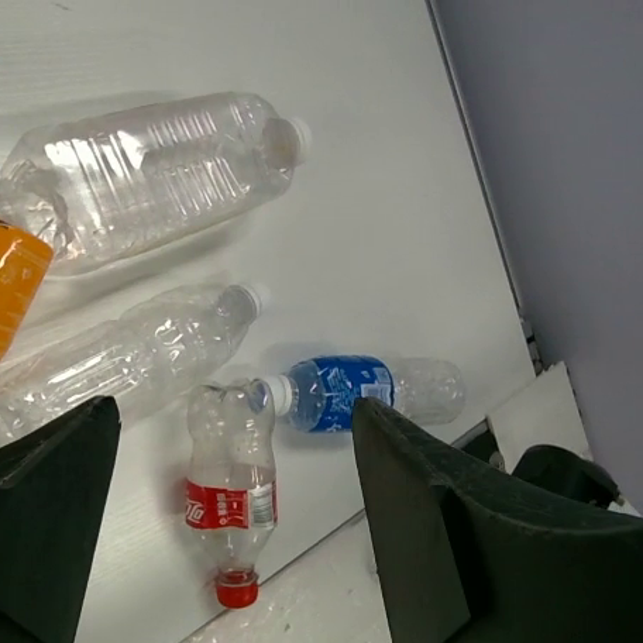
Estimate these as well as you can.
what's the forward distance to the small bottle near 230,487 from the fingertips along the approach axis
(A) 30 mm (B) 48 mm (C) 76 mm (D) 120 mm
(C) 76 mm
Does reaching the small bottle near 230,487 mean moving the hand left or right?
(A) left (B) right
(A) left
